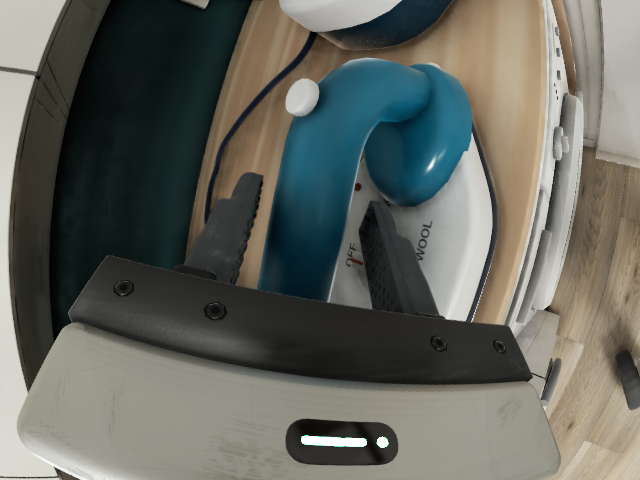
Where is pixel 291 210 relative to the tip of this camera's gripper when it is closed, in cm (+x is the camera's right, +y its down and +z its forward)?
(-0.8, 0.6, -3.2)

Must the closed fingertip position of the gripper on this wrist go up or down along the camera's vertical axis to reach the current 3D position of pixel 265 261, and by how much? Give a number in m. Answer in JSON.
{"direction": "down", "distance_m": 0.027}

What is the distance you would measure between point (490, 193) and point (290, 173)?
131mm

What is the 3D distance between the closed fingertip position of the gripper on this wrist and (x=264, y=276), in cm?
4.5

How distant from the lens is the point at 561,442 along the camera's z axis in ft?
2.407

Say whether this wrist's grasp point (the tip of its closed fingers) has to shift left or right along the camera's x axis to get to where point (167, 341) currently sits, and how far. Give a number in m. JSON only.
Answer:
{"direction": "left", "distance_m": 0.024}

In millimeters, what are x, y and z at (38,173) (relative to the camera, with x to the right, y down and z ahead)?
(-300, -71, 226)

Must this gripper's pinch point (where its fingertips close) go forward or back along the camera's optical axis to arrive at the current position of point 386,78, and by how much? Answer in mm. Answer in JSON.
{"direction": "back", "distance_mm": 29}

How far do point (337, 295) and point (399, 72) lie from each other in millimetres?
146

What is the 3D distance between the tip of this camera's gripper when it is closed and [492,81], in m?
0.161

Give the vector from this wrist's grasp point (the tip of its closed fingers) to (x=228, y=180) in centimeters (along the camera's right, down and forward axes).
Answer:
(-13.6, -7.3, 29.6)

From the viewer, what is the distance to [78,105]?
0.361 m

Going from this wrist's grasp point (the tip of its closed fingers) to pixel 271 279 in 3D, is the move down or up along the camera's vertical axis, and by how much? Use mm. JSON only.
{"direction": "down", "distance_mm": 34}

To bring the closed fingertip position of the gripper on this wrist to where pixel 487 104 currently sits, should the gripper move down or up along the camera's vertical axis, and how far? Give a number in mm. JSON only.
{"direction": "up", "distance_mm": 78}

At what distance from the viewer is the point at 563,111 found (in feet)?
1.290

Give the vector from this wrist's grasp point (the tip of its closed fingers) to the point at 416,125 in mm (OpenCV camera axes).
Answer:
(55, -44, 1)

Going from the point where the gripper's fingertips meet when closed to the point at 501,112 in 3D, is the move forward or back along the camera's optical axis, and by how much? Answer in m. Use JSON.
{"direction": "forward", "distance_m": 0.022}

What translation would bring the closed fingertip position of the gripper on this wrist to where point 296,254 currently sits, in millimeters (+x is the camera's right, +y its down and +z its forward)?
(-6, 23, -32)

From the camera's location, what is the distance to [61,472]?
0.655 feet

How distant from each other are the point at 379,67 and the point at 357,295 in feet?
0.449
